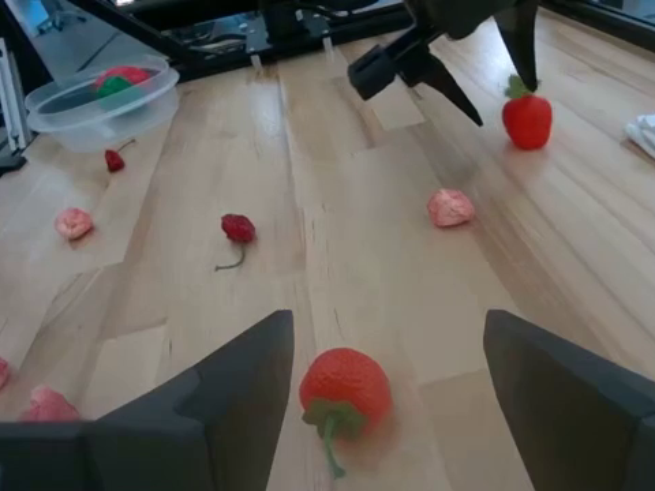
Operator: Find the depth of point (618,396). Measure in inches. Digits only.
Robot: 2.4
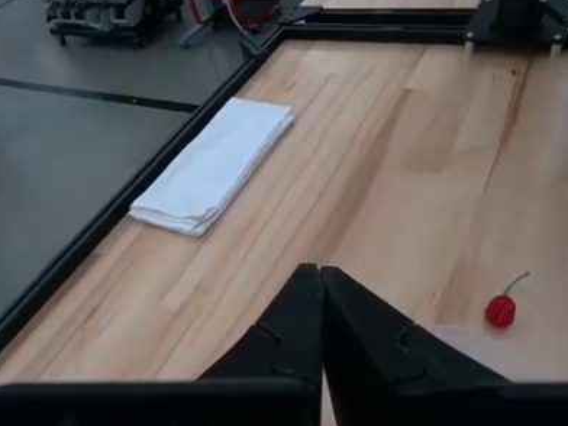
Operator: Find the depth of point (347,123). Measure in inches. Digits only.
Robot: 24.2
